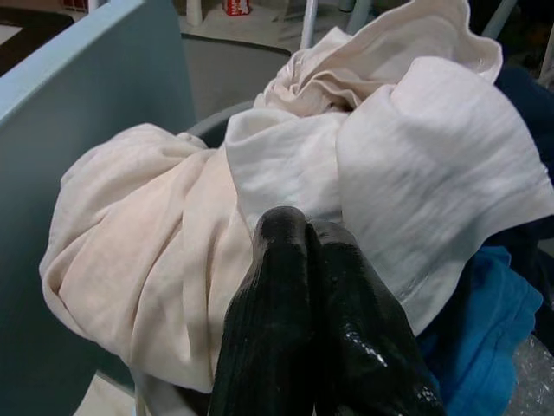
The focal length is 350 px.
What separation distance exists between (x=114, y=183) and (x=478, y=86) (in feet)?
0.550

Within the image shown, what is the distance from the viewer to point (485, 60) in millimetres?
130

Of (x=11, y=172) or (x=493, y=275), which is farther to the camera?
(x=11, y=172)

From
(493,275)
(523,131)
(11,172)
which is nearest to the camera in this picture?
(523,131)

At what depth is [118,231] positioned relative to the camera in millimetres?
160

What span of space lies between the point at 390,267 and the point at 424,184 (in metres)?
0.032

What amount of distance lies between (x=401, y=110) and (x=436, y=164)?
22 mm

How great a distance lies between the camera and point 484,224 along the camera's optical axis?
11.3cm

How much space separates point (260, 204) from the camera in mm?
130

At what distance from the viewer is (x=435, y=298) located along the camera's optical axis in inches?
5.12

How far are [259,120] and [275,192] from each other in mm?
47

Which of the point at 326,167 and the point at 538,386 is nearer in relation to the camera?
the point at 326,167

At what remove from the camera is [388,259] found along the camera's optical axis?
122mm

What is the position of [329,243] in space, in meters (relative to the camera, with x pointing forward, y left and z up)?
(0.087, -0.012, -0.009)

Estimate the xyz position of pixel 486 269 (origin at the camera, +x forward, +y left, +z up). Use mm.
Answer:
(147, -88, -26)

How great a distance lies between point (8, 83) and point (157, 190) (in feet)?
0.406

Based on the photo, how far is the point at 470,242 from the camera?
114 millimetres

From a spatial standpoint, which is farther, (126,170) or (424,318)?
(126,170)

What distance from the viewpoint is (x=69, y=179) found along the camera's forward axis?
19.7cm

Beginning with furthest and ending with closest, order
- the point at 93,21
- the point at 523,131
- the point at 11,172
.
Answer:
the point at 93,21 → the point at 11,172 → the point at 523,131

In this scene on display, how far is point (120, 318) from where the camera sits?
0.481 ft

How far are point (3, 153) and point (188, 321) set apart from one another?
0.147 metres

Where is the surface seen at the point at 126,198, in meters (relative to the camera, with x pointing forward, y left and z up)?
(0.174, 0.076, 0.005)
